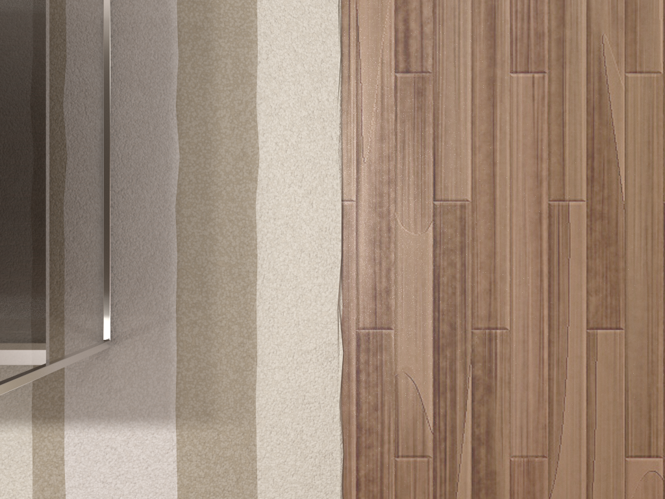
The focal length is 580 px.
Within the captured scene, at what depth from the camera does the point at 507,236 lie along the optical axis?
4.22 ft

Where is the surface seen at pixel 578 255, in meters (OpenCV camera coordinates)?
(0.55, 0.01, 1.29)

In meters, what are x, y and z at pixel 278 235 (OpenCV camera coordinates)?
(-0.12, -0.03, 1.28)

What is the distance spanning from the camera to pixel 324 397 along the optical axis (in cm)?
128

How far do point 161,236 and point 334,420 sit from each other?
1.84 ft

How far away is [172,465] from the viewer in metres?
1.28

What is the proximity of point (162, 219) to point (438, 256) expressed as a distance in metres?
0.62

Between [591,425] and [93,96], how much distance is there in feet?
4.36

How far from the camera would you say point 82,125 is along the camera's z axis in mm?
1279

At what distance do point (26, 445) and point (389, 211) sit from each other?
37.8 inches

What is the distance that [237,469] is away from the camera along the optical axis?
4.21ft

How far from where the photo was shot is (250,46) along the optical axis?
1.28 meters

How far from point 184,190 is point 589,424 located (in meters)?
1.04

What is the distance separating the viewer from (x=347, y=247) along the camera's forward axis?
1287mm

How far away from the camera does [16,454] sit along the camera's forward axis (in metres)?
1.28

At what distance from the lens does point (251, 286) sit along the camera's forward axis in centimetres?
128

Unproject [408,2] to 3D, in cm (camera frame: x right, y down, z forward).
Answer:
(17, -55, 129)

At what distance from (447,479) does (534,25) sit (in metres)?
1.03
